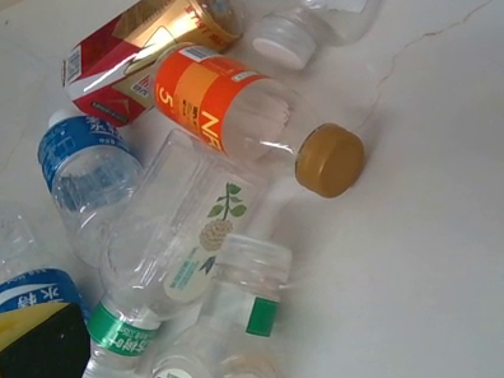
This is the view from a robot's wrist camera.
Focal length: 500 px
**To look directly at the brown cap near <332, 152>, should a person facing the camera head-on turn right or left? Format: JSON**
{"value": "left"}

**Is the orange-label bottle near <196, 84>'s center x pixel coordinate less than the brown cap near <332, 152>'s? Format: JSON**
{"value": "yes"}

